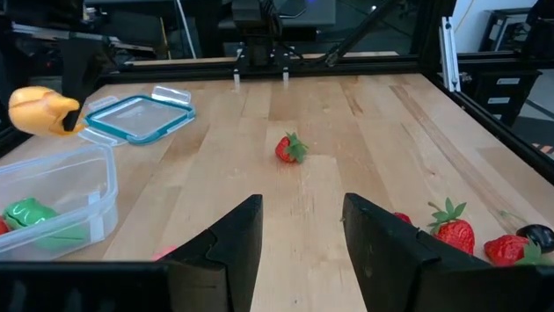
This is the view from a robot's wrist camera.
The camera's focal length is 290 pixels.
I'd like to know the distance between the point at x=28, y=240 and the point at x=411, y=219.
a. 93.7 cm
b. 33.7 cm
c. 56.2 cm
b
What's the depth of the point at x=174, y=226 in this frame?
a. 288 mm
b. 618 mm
a
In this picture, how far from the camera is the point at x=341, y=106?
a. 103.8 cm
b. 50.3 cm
b
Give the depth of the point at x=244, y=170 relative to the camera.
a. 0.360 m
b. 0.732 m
a
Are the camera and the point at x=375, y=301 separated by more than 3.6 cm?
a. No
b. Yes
b
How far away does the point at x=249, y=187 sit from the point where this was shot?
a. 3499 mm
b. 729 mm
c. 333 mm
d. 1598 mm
c
